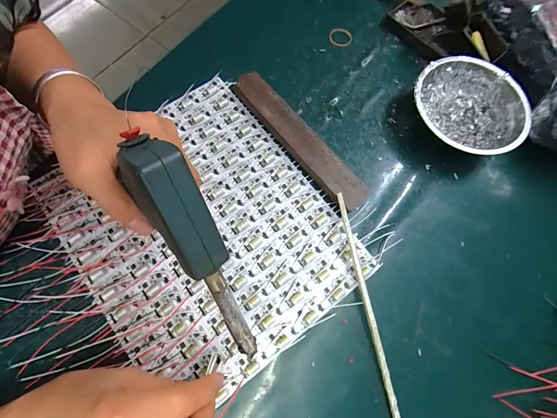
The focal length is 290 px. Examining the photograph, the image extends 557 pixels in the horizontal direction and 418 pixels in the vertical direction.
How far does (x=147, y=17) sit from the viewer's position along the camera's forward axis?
4.175 ft

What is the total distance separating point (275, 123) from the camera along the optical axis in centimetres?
33.0

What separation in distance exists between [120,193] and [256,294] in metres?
0.157

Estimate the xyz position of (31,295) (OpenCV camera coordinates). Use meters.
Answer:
(-0.237, 0.083, 0.270)

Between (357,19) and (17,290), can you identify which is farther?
(357,19)

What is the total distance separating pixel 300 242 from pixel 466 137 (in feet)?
0.798

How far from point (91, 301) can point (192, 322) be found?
3.85 inches

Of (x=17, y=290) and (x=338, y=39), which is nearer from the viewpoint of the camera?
(x=17, y=290)

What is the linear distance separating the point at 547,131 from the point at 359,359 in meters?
0.318

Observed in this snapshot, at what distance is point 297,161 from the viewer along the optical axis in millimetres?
334

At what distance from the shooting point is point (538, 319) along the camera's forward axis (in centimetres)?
30.4

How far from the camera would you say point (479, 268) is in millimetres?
316

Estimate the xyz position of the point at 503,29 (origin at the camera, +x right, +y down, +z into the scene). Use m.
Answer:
(0.271, -0.217, 0.361)

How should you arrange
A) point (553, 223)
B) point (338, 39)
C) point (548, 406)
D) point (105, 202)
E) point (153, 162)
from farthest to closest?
point (338, 39)
point (553, 223)
point (548, 406)
point (105, 202)
point (153, 162)

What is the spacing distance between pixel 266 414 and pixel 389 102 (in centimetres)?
36.7

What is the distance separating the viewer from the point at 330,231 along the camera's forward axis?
1.032 feet

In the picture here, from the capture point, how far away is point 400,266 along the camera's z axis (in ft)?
1.016

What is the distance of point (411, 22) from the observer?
0.403 metres

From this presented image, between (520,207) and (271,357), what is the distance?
1.060ft

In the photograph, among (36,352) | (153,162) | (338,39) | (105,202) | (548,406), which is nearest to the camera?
(153,162)

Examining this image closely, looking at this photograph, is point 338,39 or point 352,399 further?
point 338,39

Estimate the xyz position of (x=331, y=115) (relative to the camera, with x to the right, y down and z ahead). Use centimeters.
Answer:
(6.5, -11.5, 36.1)

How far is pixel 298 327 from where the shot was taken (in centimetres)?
28.4
